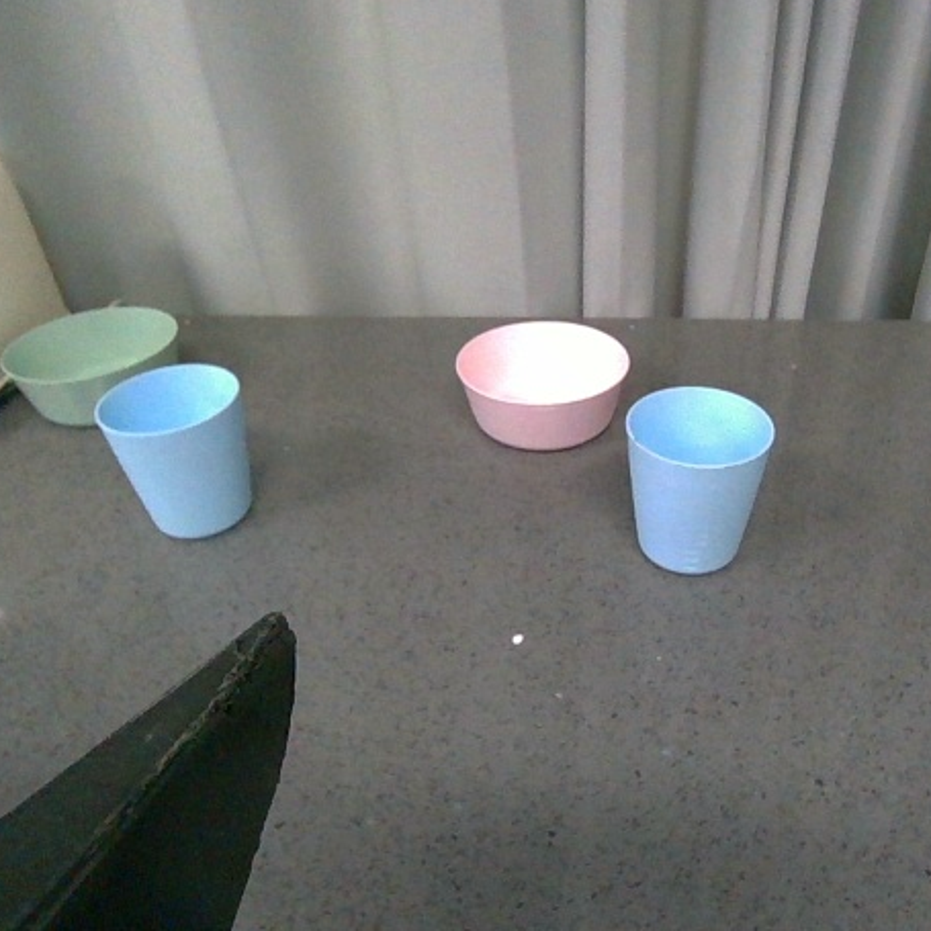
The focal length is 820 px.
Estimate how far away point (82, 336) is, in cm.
64.2
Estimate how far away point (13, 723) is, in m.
0.37
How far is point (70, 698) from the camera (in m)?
0.38
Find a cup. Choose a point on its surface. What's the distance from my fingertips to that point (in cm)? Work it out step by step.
Where the fingertips would meet: at (625, 632), depth ≈ 10.0 cm
Cup: at (698, 440), depth ≈ 46.4 cm
Ahead = object depth - fingertip depth = 46.4 - 10.0 = 36.4 cm
Right of the fingertips ≈ 7.0 cm
Down from the fingertips ≈ -2.8 cm
Distance = √(ahead² + right² + down²) = √(36.4² + 7.0² + (-2.8)²) = 37.2 cm
